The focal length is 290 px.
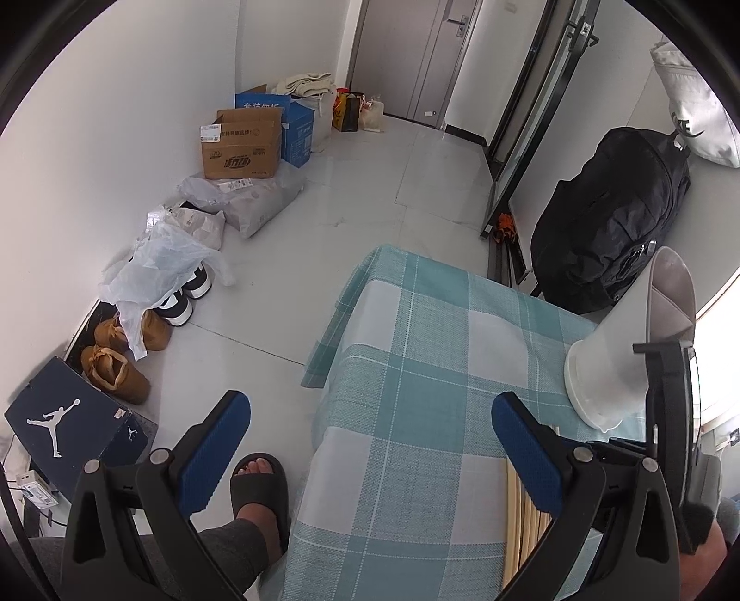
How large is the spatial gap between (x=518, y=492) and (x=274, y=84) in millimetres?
1619

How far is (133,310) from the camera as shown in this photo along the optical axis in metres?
0.49

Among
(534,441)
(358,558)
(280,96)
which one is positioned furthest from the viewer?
(280,96)

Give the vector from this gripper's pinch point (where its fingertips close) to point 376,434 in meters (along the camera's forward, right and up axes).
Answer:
(0.062, 0.005, -0.051)

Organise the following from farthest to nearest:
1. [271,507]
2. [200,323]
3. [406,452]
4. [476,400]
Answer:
[200,323] > [271,507] > [476,400] > [406,452]

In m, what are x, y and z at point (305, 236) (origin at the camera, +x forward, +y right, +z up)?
(0.903, -0.211, 0.261)

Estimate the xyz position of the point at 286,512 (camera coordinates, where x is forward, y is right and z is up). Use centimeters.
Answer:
(45.6, -16.6, -39.5)

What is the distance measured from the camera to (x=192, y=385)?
567mm

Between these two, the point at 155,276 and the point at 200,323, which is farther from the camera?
the point at 200,323

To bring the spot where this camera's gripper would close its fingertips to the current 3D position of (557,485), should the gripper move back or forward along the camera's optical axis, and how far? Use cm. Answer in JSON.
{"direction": "back", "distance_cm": 7.5}

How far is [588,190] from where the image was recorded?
413 mm

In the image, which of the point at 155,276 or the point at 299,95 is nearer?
the point at 155,276

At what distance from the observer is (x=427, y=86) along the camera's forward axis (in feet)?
5.54

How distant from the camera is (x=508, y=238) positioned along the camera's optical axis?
3.391 ft

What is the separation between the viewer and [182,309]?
2.006ft

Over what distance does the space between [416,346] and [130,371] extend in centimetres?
62.9

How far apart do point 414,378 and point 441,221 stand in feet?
3.32

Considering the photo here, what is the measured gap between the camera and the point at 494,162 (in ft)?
5.48

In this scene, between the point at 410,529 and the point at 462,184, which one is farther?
the point at 462,184

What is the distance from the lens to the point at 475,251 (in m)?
1.02

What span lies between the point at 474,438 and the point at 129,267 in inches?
30.41

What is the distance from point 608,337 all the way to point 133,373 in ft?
2.69

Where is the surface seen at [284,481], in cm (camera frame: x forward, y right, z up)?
(49.5, -17.3, -33.8)

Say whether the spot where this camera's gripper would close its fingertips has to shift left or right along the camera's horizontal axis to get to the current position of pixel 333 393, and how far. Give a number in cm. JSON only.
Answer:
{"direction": "left", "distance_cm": 2.7}

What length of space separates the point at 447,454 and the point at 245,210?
0.85 meters

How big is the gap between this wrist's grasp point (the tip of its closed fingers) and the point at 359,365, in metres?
0.09

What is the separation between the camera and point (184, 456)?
0.06 metres
